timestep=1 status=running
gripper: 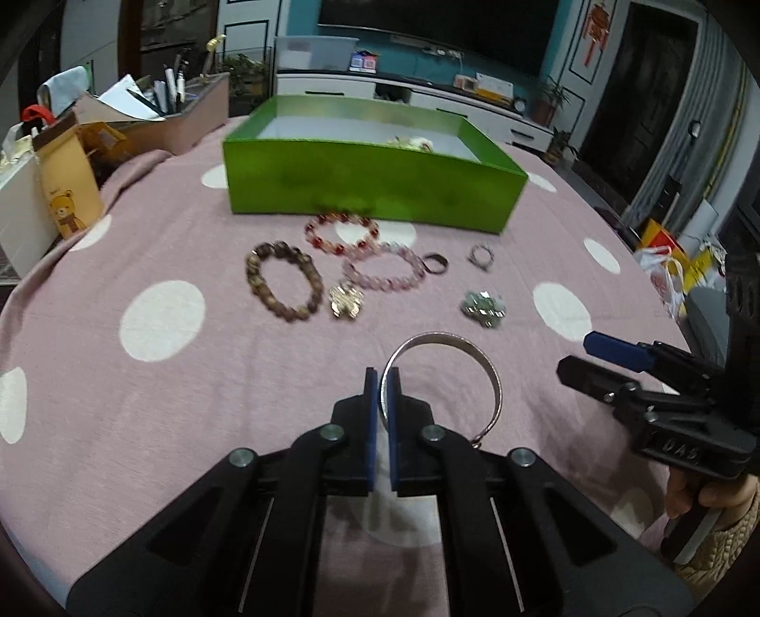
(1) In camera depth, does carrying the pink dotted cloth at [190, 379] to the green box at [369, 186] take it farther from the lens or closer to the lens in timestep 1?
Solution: farther
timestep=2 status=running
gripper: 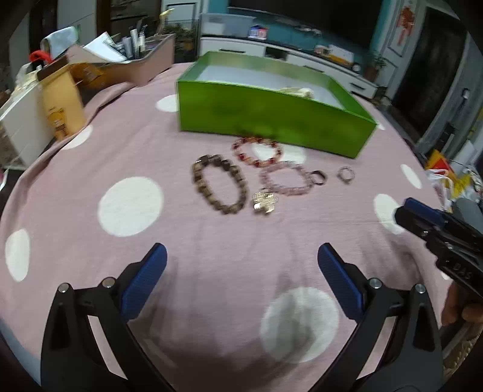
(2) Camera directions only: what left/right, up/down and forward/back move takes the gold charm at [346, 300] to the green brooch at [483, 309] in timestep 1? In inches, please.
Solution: 3.8 to the right, 0.2 down and 0.6 forward
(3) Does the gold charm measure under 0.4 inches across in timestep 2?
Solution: No.
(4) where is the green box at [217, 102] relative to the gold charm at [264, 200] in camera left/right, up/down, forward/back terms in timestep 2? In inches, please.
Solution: 2.0 to the left, 4.4 up and 0.9 forward
